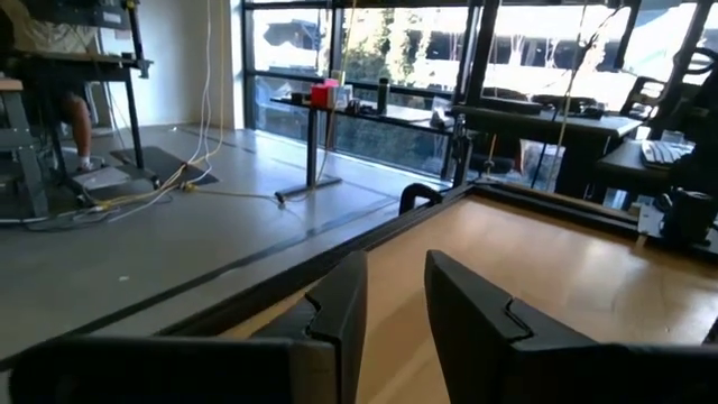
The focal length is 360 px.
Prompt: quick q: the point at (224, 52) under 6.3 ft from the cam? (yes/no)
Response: No

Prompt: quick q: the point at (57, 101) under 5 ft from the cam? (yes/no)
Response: No

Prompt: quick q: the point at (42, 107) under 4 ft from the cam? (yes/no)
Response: No

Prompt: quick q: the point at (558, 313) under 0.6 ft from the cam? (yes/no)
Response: No

